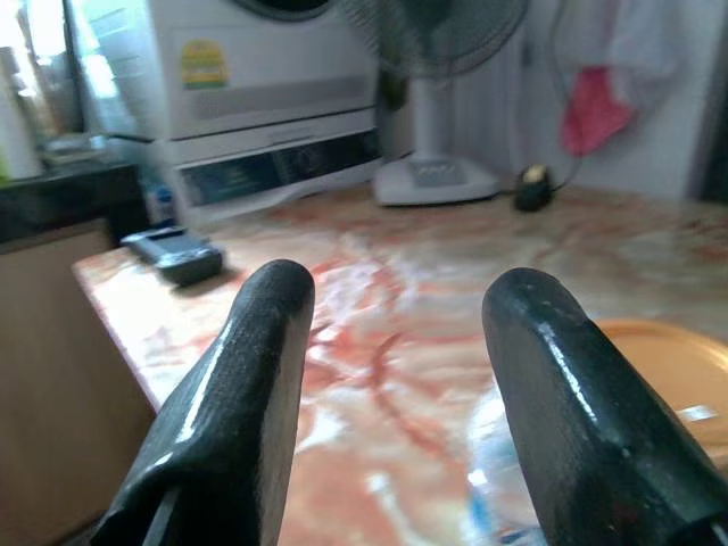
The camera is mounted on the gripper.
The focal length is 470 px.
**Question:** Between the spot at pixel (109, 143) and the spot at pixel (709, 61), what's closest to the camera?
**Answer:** the spot at pixel (709, 61)

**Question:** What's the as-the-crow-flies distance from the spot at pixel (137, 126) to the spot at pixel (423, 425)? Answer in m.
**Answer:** 0.926 meters

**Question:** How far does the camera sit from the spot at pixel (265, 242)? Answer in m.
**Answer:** 0.736 meters

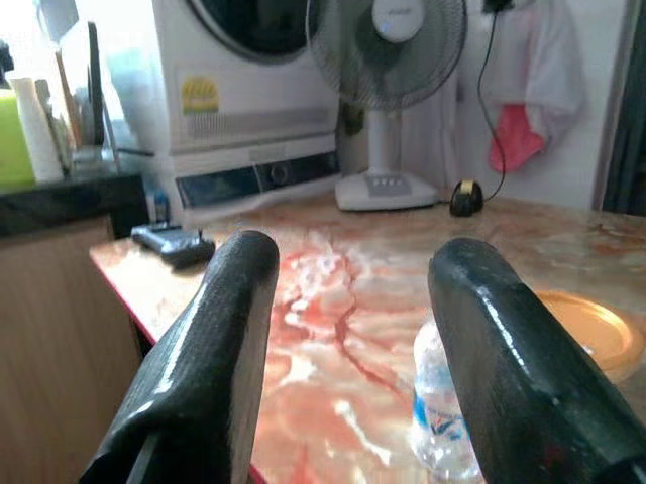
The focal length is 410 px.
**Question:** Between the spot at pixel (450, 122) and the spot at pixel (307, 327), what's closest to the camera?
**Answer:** the spot at pixel (307, 327)

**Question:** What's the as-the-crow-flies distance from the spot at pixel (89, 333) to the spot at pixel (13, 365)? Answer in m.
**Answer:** 0.157 meters

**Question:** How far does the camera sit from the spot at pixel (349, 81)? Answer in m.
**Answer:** 0.948 meters

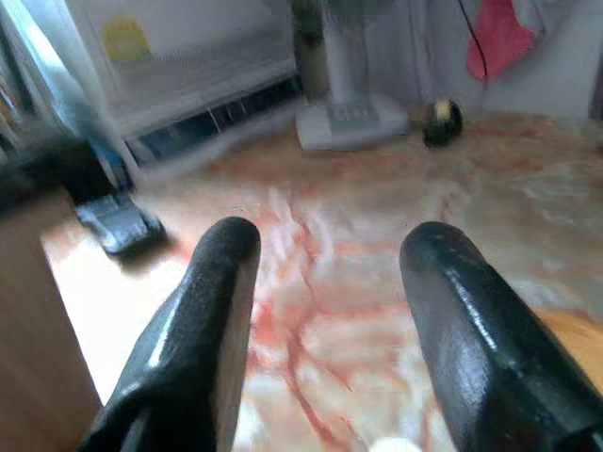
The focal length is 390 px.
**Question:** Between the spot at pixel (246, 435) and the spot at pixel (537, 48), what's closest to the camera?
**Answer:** the spot at pixel (246, 435)

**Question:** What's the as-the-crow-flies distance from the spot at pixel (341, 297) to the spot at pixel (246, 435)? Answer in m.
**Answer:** 0.171 meters

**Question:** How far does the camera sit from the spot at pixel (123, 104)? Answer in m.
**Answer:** 0.816 meters

